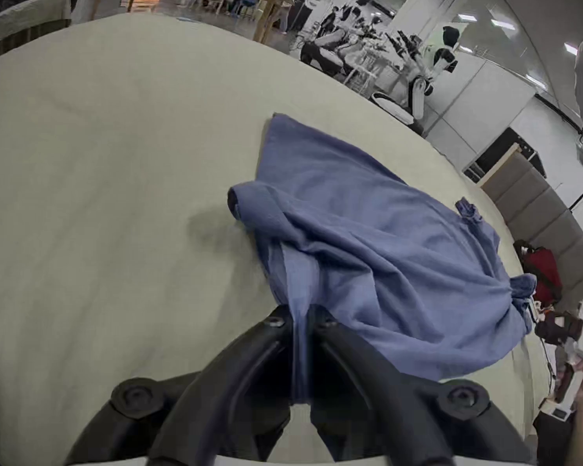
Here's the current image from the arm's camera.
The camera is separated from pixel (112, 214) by twelve centimetres.
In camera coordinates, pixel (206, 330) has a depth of eleven centimetres.
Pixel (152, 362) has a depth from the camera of nine centimetres.
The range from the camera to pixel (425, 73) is one hundred fifty-four centimetres.
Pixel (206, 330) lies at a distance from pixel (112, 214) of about nine centimetres.
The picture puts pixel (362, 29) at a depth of two hundred twenty-eight centimetres.
